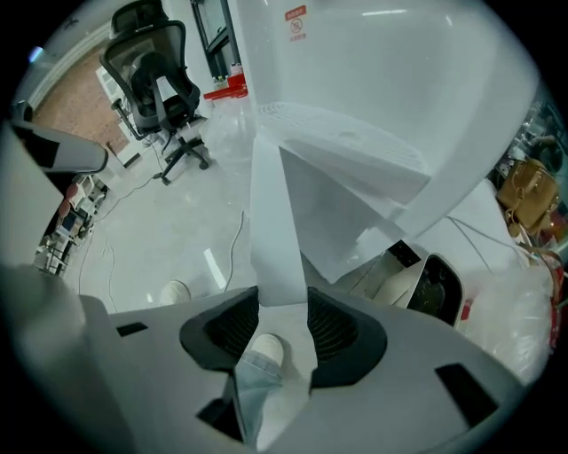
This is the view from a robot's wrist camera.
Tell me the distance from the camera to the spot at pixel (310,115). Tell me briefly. It's roughly 0.118 m from the lens.
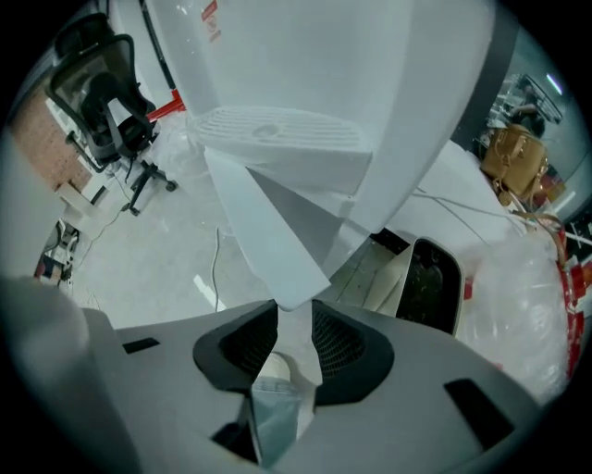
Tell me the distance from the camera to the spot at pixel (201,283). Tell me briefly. It's roughly 0.472 m from the lens.
